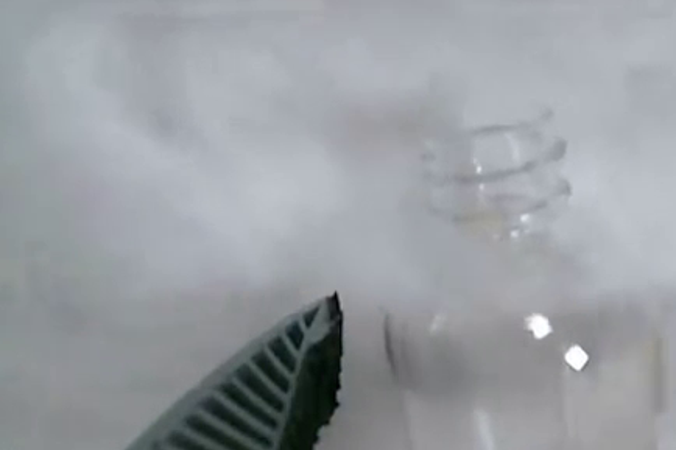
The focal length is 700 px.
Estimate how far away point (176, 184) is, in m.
0.13
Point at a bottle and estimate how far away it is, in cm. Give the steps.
Position in the image: (528, 376)
Opposite edges: (401, 390), (656, 337)
Apparent size = √((656 - 401)² + (390 - 337)²) = 260 px
Actual size ≈ 5.2 cm
Depth = focal length × actual size / apparent size = 700 × 5.2 / 260 = 14.0 cm
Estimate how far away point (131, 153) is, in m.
0.13
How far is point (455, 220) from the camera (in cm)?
13.1
